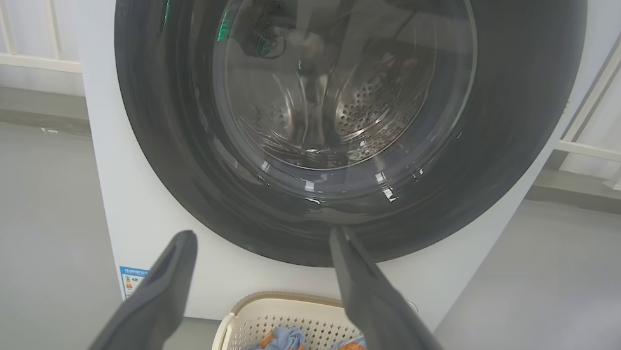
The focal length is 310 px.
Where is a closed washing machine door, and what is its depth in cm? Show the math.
Pixel: (520, 117)
Edge pixels: (126, 112), (561, 112)
Apparent size = 561 − 126 = 435 px
Real size ≈ 48.8 cm
Distance = focal length × real size / apparent size = 310 × 48.8 / 435 = 34.8 cm
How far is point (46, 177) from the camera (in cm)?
97.0
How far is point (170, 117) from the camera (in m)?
0.365
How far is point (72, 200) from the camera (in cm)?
89.4
